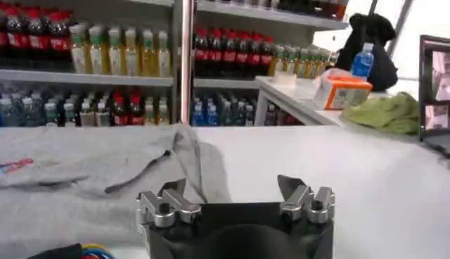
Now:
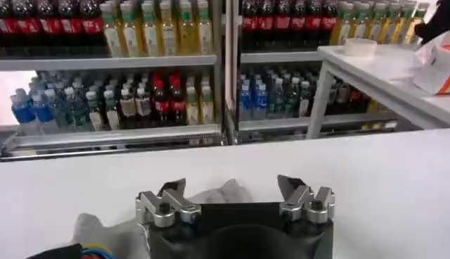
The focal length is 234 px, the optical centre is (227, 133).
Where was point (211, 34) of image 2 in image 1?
[170, 61]
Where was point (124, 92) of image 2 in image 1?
[84, 106]
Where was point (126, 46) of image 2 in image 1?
[91, 64]
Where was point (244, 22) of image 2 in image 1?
[197, 53]
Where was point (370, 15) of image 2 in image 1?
[298, 57]
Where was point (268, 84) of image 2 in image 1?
[218, 106]
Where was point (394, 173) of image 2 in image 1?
[275, 144]
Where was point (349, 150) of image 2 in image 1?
[252, 132]
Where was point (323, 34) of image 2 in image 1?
[262, 68]
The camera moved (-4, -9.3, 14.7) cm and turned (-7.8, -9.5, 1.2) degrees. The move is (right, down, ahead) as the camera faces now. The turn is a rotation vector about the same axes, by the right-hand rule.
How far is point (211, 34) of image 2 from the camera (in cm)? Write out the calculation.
Match in image 1: (170, 61)
Lens distortion: small
With the camera's turn undone = (170, 61) rotated by (7.8, 9.5, -1.2) degrees = (206, 28)
Parallax in y = 28 - 34 = -6 px, too small to triangulate
Depth by eye ≈ 95.7 cm
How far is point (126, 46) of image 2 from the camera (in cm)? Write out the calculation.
Match in image 1: (91, 64)
Lens distortion: small
With the camera's turn undone = (91, 64) rotated by (7.8, 9.5, -1.2) degrees = (132, 37)
Parallax in y = 37 - 46 = -9 px, too small to triangulate
Depth by eye ≈ 93.3 cm
